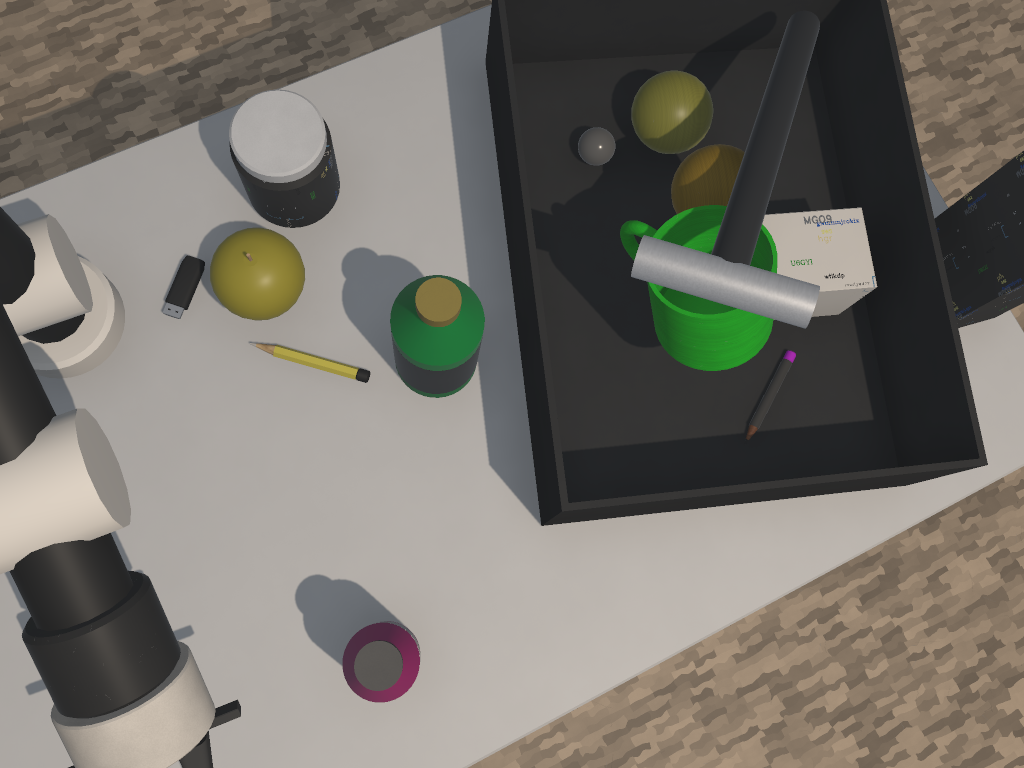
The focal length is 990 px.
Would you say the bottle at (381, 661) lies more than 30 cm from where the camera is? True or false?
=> true
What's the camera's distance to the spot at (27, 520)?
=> Looks like 50.5 cm.
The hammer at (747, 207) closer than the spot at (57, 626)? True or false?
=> false
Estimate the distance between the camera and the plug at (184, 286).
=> Around 77.7 cm.
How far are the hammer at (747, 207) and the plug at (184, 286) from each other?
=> About 43.5 cm.
